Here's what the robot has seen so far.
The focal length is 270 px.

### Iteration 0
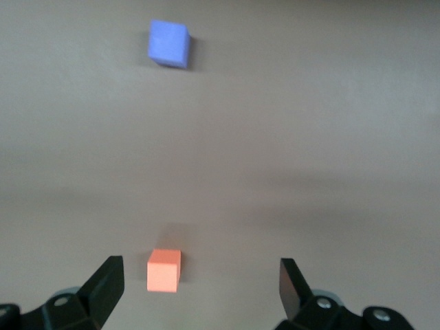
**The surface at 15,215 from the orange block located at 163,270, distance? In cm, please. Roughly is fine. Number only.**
34

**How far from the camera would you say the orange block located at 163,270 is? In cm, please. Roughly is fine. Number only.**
54


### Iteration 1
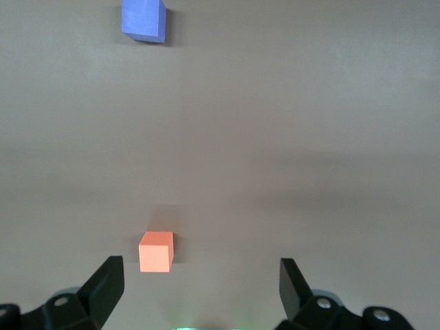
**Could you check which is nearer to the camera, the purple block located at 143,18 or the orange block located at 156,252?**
purple block

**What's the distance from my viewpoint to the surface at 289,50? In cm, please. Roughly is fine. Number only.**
50

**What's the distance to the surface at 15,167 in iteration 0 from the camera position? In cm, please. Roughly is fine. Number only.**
55

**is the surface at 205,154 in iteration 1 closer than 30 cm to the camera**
Nope.


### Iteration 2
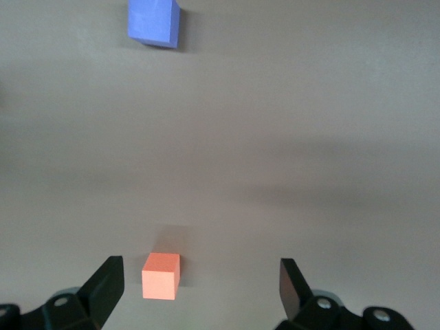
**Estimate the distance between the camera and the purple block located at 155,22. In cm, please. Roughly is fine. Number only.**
37

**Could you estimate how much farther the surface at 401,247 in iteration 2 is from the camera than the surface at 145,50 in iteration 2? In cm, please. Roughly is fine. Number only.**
10

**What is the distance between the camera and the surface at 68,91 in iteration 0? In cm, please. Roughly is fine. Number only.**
52

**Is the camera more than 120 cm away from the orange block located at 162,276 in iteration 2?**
Nope.

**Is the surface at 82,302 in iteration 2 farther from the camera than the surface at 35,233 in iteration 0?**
Nope.

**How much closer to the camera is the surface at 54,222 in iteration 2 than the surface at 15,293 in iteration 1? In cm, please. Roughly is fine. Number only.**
9

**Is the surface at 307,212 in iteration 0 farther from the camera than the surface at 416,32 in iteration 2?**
Yep.

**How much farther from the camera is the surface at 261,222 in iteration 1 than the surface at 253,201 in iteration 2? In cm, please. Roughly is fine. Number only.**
9

